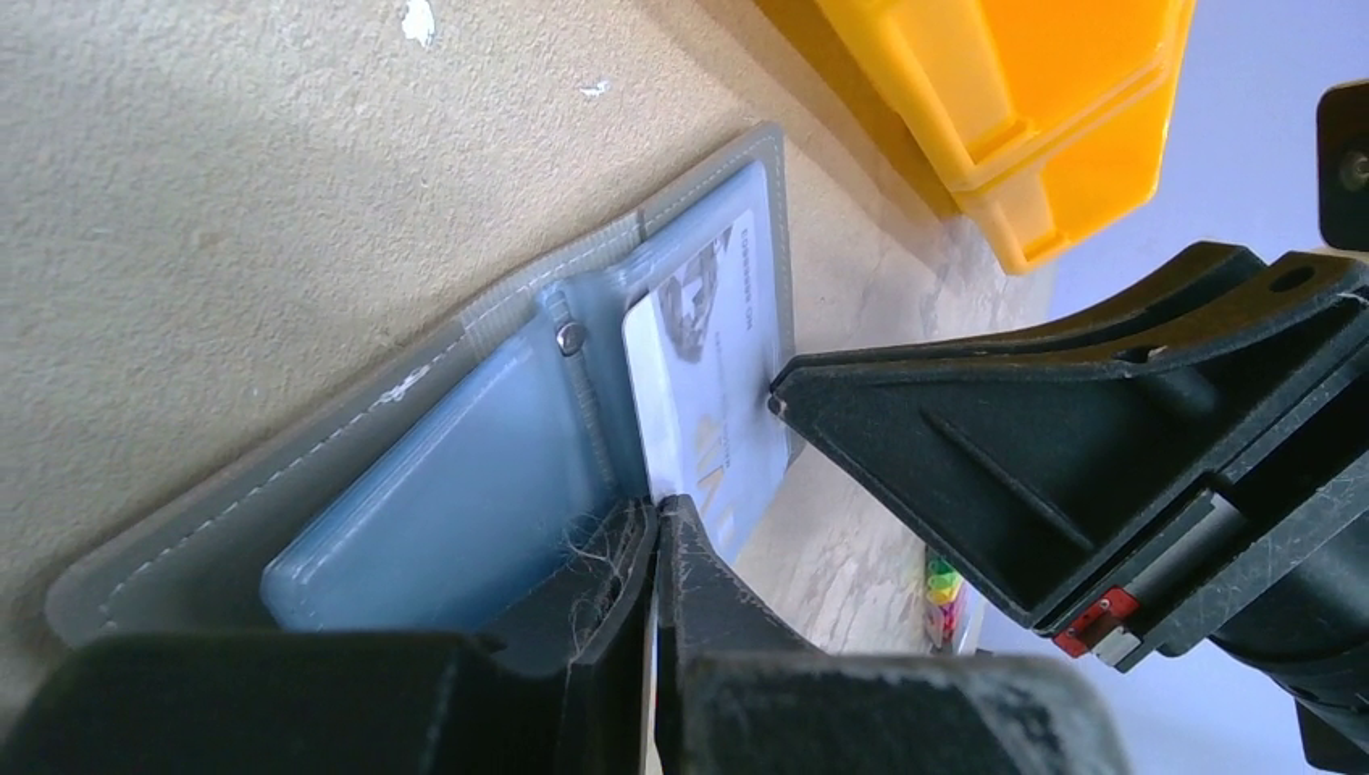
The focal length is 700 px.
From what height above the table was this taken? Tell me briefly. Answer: The camera is at 9.6 centimetres.
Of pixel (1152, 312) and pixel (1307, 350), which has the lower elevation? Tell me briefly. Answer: Pixel (1152, 312) is lower.
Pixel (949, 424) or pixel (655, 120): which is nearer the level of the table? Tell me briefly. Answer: Pixel (655, 120) is lower.
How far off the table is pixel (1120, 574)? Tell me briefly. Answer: It's 9.5 centimetres up.
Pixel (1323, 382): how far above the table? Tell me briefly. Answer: Its height is 12.1 centimetres.
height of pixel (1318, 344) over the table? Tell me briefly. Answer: It's 11.9 centimetres up.
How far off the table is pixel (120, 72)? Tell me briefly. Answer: Its height is 0.0 centimetres.
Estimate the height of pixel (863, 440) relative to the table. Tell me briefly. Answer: It's 3.9 centimetres up.
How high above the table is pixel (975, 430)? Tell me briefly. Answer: It's 6.2 centimetres up.
